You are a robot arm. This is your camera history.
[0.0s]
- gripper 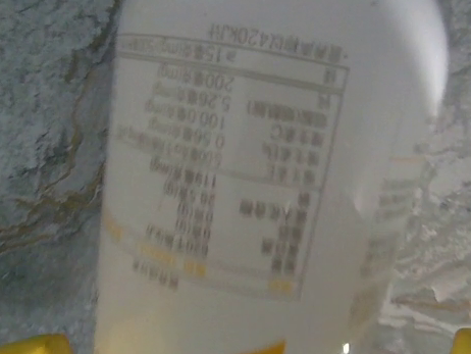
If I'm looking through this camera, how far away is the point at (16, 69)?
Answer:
14.7 centimeters
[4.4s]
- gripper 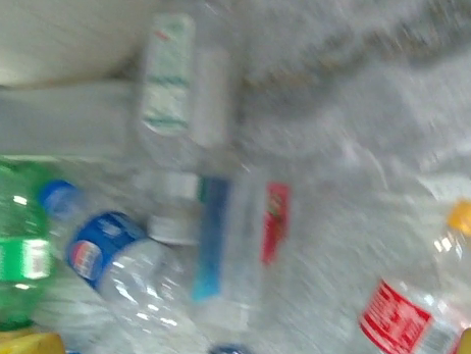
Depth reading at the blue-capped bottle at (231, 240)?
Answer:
28.2 centimeters
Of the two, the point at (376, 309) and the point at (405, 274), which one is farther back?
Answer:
the point at (405, 274)
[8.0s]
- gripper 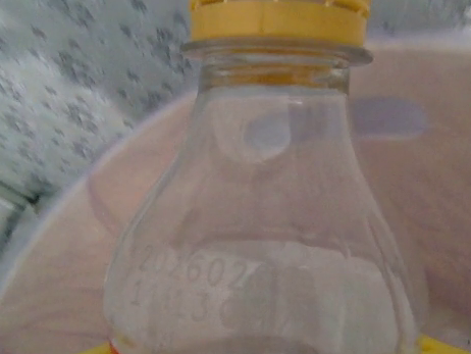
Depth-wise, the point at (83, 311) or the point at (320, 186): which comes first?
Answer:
the point at (320, 186)
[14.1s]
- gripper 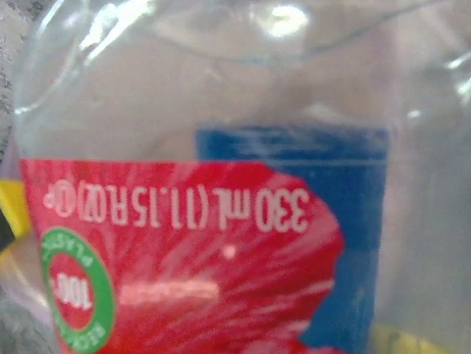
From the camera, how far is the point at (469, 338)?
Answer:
35.8 centimeters
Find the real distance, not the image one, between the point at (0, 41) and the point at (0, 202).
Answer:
45.1 centimeters
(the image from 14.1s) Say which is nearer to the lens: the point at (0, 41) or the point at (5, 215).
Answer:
the point at (5, 215)
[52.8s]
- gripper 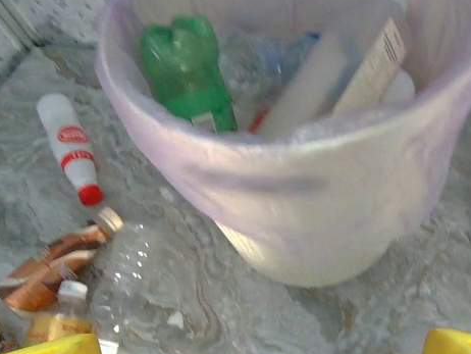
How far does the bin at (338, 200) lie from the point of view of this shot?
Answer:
22.3 centimeters
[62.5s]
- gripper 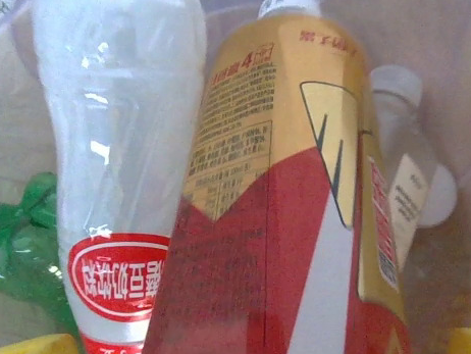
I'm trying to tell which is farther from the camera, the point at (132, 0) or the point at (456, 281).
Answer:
the point at (456, 281)
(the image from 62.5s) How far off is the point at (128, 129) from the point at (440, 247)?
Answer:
18.7 centimeters
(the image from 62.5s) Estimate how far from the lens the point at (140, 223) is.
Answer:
13.4 centimeters
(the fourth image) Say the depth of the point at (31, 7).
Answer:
51.5 centimeters
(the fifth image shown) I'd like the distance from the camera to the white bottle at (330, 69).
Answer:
30.5 centimeters
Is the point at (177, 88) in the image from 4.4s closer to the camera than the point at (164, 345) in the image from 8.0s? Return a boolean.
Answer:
false
